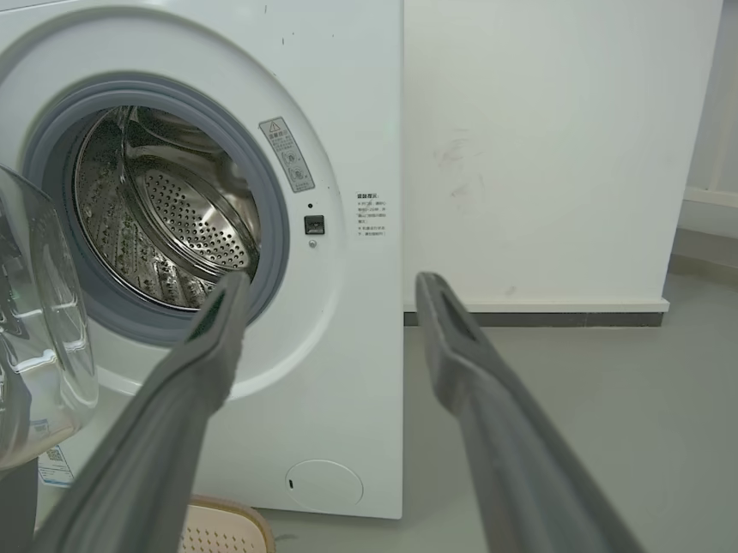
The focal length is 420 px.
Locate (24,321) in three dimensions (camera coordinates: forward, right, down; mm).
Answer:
(282, -252, 34)

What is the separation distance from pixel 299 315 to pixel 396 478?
0.929ft

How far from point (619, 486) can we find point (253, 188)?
743 millimetres

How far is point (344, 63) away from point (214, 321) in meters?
0.362

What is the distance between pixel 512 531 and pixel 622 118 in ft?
3.678

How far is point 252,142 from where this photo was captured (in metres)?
0.440

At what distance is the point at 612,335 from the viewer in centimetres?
113.7

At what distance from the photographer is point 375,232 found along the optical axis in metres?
0.454

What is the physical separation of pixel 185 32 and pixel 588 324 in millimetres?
1135

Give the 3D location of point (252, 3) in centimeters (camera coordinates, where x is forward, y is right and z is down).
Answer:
(37.0, -10.7, -25.4)

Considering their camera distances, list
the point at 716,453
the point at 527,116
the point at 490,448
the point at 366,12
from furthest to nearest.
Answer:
the point at 527,116, the point at 716,453, the point at 366,12, the point at 490,448

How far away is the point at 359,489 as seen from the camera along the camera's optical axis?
62.4cm

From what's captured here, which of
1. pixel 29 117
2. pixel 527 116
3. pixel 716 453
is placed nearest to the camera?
pixel 29 117

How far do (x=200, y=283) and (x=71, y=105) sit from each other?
433 mm

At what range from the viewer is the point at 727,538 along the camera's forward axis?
643 millimetres

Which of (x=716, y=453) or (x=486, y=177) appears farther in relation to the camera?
(x=486, y=177)

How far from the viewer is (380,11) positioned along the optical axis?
371 mm

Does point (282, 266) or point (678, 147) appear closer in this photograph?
point (282, 266)

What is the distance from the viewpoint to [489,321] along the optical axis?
3.832 feet

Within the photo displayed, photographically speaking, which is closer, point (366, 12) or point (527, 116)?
point (366, 12)

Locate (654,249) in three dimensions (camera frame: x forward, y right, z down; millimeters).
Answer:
(1090, 693, -68)

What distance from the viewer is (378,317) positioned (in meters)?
0.497

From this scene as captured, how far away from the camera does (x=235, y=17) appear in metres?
0.374
